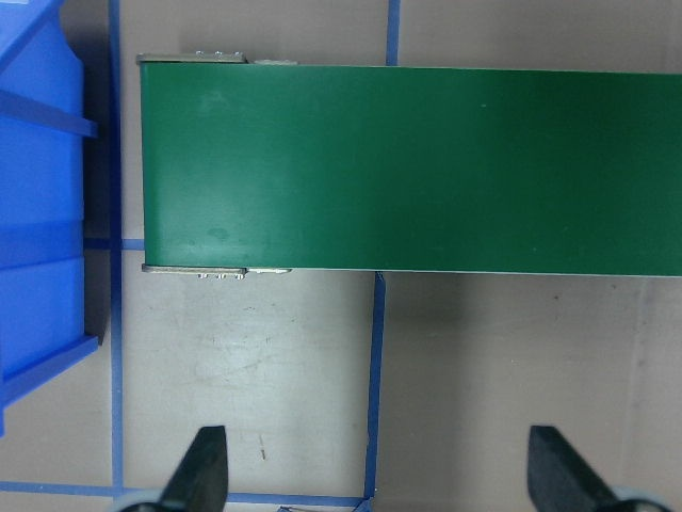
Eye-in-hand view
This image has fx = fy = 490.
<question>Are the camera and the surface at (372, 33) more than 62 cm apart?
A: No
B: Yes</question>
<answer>A: No</answer>
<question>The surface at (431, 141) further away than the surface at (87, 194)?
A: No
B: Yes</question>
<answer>A: No</answer>
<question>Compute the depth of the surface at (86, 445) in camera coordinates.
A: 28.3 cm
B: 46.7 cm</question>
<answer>B: 46.7 cm</answer>
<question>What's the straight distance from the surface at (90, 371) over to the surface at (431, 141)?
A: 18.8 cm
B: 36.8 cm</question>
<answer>B: 36.8 cm</answer>
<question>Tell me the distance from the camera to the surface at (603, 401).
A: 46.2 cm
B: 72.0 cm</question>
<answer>A: 46.2 cm</answer>
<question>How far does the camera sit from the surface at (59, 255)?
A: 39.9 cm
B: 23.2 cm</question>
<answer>A: 39.9 cm</answer>
